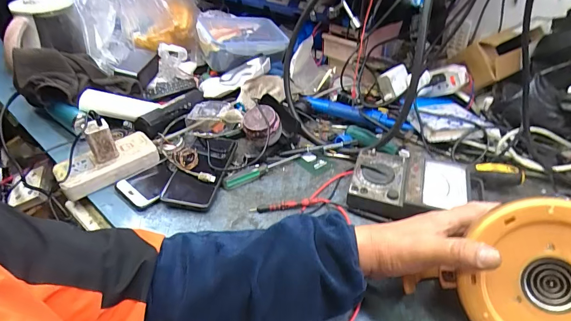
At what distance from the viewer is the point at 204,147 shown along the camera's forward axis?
63.5 centimetres

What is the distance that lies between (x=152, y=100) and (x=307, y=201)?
405 millimetres

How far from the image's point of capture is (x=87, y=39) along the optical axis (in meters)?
0.79

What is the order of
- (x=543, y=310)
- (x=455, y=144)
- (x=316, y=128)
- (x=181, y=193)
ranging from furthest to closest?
(x=316, y=128) > (x=455, y=144) > (x=181, y=193) > (x=543, y=310)

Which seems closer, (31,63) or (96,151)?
(96,151)

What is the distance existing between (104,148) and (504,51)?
2.250 feet

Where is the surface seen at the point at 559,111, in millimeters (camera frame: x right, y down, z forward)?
(450, -81, 591)

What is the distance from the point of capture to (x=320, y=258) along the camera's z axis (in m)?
0.35

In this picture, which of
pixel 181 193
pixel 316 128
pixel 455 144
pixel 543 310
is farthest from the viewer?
pixel 316 128

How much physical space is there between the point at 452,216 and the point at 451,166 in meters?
0.18

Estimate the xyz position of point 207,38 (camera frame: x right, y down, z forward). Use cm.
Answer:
(-16.5, -25.7, 75.7)

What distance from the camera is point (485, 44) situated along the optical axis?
623 millimetres

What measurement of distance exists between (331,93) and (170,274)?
0.54m

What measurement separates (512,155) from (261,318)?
18.62 inches

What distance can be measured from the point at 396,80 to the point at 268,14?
376 mm

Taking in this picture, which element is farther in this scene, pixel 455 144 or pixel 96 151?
pixel 455 144

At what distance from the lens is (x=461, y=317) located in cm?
39.9

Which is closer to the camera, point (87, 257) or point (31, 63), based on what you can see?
point (87, 257)

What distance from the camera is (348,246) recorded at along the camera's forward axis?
35.0 cm

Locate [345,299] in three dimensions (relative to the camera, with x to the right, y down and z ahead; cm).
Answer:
(5.9, 13.6, 35.3)

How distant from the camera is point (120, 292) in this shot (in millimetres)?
323

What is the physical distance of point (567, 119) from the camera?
58.8 cm

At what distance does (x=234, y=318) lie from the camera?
347mm
